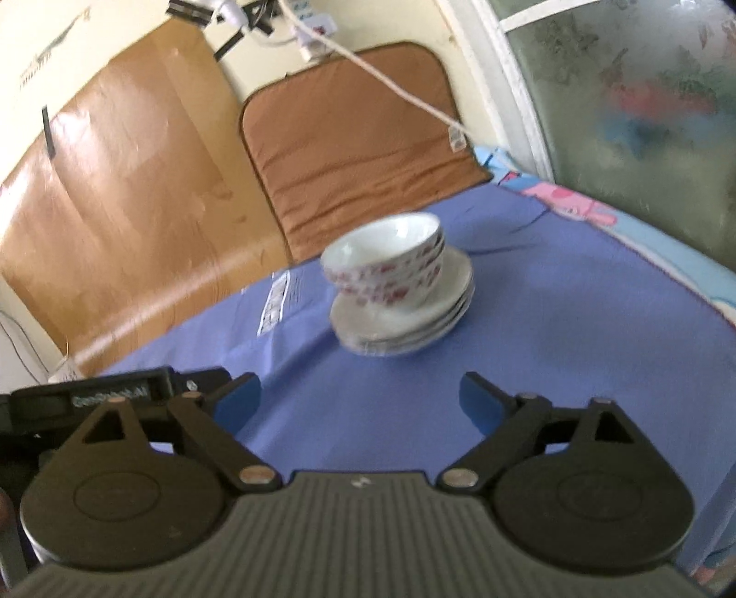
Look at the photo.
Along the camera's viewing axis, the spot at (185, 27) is forty-two centimetres out.
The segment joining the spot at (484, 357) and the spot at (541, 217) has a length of twenty centimetres.
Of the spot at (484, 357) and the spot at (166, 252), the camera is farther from the spot at (166, 252).
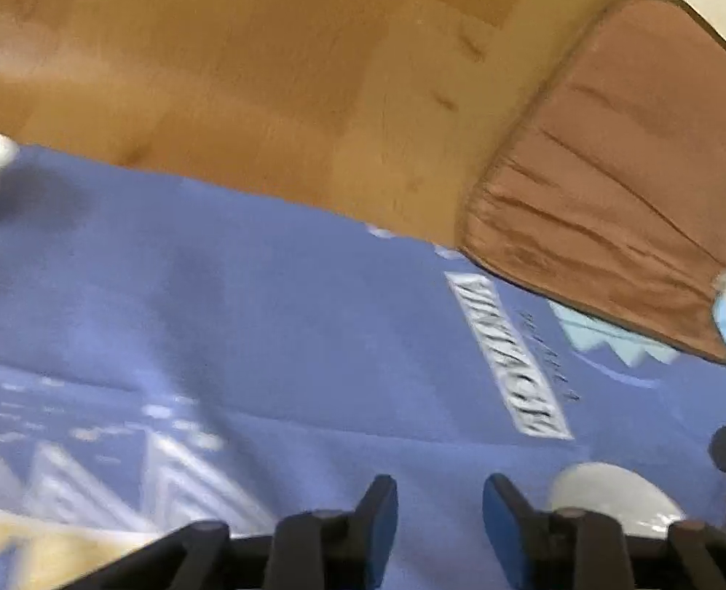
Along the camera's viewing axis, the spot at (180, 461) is twenty centimetres out.
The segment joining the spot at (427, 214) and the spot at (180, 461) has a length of thirty-five centimetres.
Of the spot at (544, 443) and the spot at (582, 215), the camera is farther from the spot at (582, 215).
